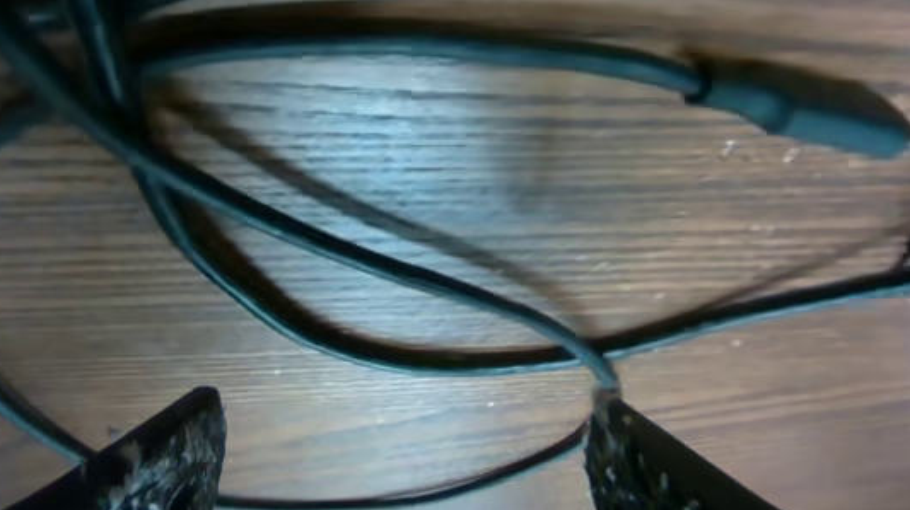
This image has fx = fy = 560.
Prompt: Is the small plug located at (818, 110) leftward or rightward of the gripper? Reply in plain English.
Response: From the hand's current position, the small plug located at (818, 110) is to the right.

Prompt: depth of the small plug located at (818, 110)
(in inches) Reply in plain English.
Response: The range from the camera to the small plug located at (818, 110) is 3 inches.

